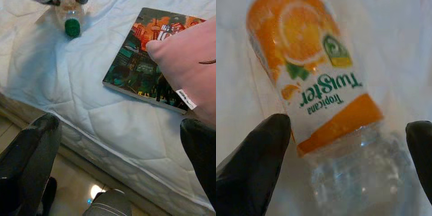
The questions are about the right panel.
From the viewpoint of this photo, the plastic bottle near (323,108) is 9.6 centimetres away.
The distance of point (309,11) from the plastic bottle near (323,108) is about 6.0 centimetres.
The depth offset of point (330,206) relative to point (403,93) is -4.0 centimetres.
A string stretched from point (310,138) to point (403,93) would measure 9.2 centimetres.
